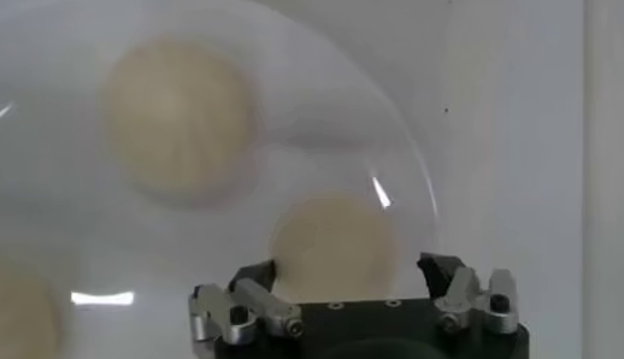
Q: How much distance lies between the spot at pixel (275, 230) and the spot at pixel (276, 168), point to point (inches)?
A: approx. 1.6 inches
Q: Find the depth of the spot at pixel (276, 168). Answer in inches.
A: approx. 10.2 inches
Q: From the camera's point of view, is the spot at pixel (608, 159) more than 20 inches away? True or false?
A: false
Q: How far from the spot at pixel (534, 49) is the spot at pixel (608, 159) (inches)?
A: approx. 4.8 inches
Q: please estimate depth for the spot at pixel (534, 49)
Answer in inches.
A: approx. 13.8 inches
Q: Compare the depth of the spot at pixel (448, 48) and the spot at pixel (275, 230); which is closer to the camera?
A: the spot at pixel (275, 230)
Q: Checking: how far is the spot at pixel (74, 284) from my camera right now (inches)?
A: approx. 8.6 inches
